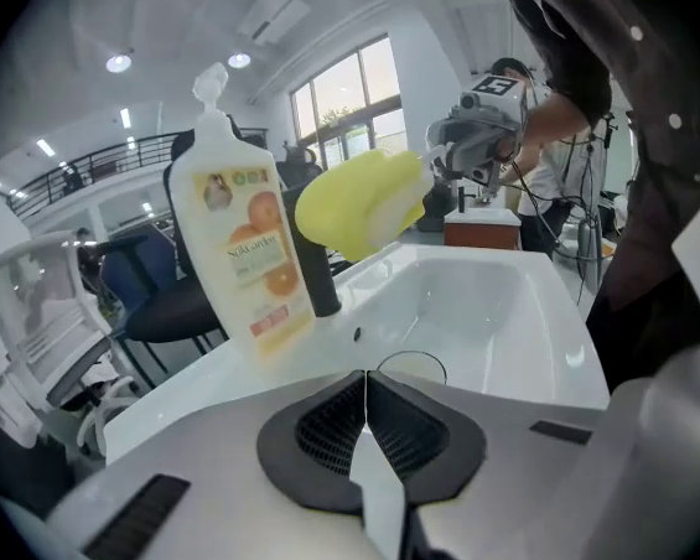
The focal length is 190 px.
nearest pick (the point at 333,195, the point at 321,113)	point at 333,195
the point at 333,195 → the point at 470,145 length (cm)	18.0
nearer to lens (the point at 470,145 / the point at 379,342)	point at 470,145
the point at 409,319/the point at 250,330 farther from lens	point at 409,319
estimated depth of the point at 212,218 (cm)	13.0
3D distance between the point at 212,218 and the point at 409,319 (cm)	37.0
